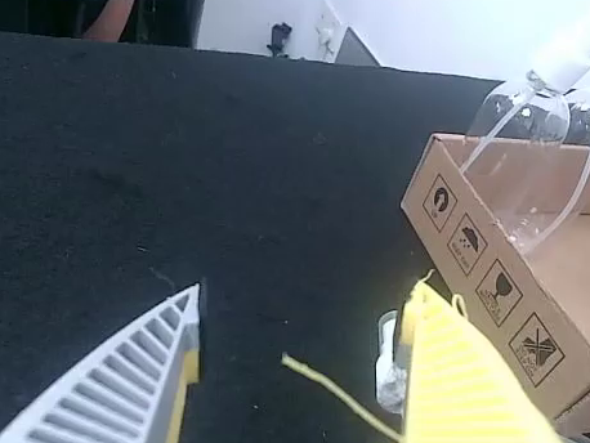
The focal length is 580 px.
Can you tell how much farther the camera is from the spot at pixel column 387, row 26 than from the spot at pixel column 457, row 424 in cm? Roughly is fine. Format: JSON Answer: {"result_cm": 120}
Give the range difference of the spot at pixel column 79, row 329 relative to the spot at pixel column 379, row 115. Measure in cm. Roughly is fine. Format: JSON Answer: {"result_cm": -22}
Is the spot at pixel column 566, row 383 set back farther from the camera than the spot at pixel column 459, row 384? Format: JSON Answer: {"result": true}
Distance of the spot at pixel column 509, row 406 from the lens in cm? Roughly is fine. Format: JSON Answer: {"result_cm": 10}
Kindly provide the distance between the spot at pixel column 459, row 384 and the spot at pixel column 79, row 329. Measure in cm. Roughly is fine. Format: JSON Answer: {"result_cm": 19}
